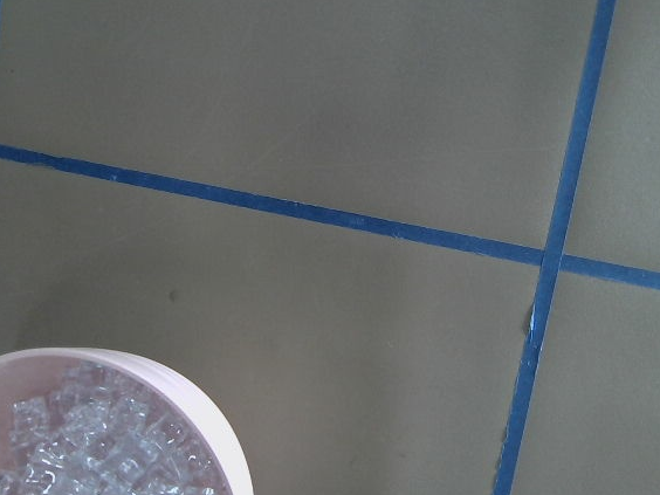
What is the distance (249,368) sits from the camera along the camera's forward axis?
35.9 centimetres

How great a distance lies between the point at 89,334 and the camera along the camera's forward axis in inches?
14.80

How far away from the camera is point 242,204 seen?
35.8 cm

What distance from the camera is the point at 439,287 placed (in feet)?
1.116

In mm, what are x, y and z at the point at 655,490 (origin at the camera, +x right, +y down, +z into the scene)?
(195, 146, 325)

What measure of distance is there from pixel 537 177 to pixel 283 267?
169 mm

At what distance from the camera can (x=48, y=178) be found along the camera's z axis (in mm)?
378

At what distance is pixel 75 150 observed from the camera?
0.375m

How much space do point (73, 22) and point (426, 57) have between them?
0.803 ft

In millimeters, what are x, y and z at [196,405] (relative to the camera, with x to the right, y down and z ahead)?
(-70, 83, 286)

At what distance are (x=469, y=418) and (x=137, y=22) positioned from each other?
340 mm

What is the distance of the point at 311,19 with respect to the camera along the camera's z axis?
34.9 centimetres

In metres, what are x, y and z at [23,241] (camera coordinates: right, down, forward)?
(-0.215, -0.004, 0.382)

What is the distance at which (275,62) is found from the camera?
0.353 meters

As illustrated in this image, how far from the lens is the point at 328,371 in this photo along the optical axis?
1.154 ft

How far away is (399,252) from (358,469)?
142 mm

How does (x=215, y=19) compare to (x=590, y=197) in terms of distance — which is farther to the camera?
(x=215, y=19)

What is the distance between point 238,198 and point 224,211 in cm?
1.3

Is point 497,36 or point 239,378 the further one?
point 239,378

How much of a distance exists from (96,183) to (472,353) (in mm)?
275

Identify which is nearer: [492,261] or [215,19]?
[492,261]
